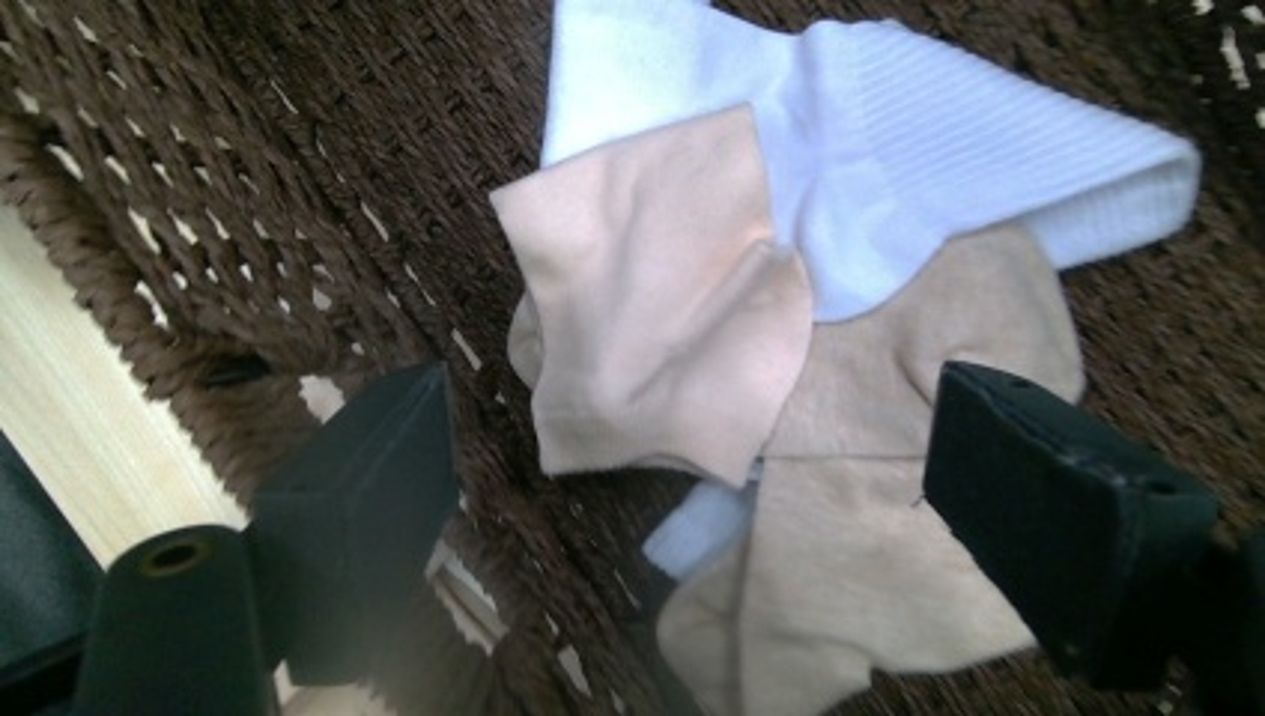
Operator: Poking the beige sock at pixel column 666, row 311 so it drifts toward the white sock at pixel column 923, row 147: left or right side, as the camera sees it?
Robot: left
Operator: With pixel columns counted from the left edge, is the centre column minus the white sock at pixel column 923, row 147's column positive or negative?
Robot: negative
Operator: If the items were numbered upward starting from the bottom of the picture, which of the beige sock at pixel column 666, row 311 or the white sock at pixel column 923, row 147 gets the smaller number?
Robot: the beige sock
